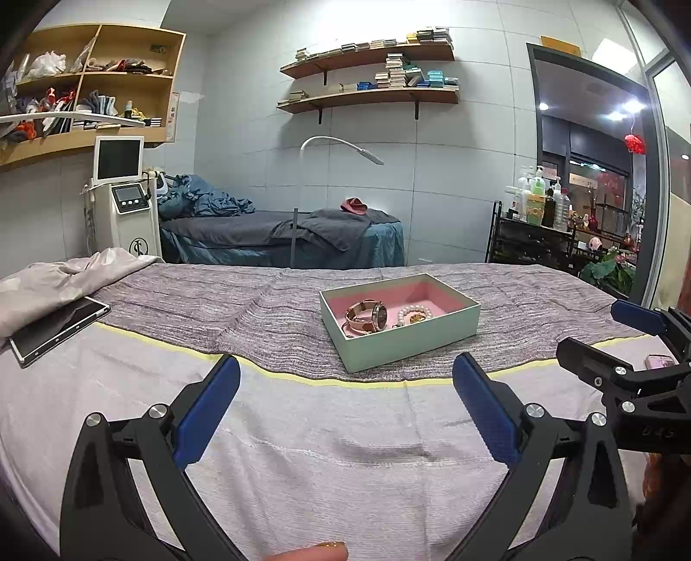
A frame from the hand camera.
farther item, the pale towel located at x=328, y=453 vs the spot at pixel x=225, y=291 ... the spot at pixel x=225, y=291
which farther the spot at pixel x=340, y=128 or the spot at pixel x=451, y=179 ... the spot at pixel x=340, y=128
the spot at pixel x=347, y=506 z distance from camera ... 0.4 ft
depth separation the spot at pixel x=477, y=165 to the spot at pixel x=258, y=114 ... 1.9 ft
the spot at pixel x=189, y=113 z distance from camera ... 6.9 ft
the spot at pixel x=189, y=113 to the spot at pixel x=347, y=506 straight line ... 10.6 ft
